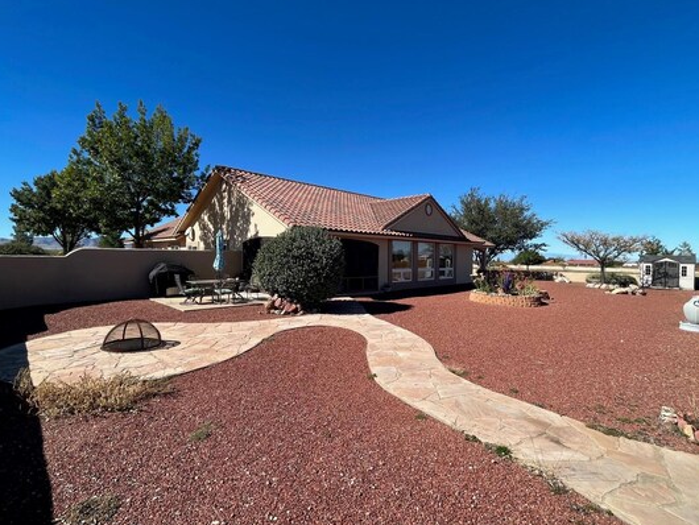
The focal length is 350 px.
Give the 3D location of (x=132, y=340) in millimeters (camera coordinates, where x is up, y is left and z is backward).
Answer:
(-1665, 4597, -7275)

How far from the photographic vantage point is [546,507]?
9.73 ft

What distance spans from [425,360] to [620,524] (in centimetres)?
420

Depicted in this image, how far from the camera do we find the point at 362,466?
3.44m

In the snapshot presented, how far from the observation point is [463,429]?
4285 millimetres

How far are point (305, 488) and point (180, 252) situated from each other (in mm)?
15410

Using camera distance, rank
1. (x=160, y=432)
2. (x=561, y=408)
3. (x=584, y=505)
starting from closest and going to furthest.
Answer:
(x=584, y=505), (x=160, y=432), (x=561, y=408)

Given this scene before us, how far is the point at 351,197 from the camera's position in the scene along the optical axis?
2326cm

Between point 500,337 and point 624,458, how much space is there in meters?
5.47

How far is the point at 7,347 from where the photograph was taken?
7.17m

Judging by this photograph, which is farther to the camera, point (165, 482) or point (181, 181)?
point (181, 181)

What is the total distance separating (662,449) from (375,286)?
566 inches

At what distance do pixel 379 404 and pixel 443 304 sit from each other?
1033 cm

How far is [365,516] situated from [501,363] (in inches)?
201

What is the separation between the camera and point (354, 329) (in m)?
9.44

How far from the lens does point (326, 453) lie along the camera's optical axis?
364 centimetres

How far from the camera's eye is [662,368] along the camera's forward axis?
6.91 metres

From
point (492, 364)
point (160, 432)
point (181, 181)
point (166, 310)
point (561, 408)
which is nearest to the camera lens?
point (160, 432)

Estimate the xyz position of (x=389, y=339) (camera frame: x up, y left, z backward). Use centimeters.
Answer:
(-187, -96, -852)

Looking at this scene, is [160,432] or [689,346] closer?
[160,432]

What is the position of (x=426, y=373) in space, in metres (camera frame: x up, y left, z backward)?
(-1.97, -1.35, -6.23)

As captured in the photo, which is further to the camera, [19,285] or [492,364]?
[19,285]

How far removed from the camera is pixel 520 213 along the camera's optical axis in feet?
107
